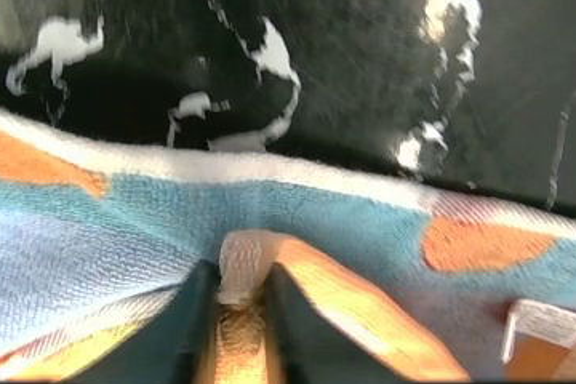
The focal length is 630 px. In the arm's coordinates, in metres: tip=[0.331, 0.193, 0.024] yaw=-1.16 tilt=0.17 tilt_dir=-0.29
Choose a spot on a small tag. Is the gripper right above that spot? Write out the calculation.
Small tag: at (557, 325)
Spot straight below the gripper: (238, 277)
Error right in the picture ≈ 0.106 m
Error up in the picture ≈ -0.056 m
Picture right, in the arm's axes = (cos(yaw), sin(yaw)) = (cos(-1.16), sin(-1.16)) = (0.399, -0.917)
Picture up, in the arm's axes = (-sin(yaw), cos(yaw)) = (0.917, 0.399)
Move = error right × picture right + error up × picture up = 0.106 × (0.399, -0.917) + (-0.056) × (0.917, 0.399) = (-0.009, -0.120) m
New position = tip + move = (0.331, 0.193) + (-0.009, -0.120) = (0.322, 0.073) m
Length of the move = √((-0.009)² + (-0.120)²) = 0.120 m
Lined up (within 0.02 m)? 0.120 ≥ 0.02, so no
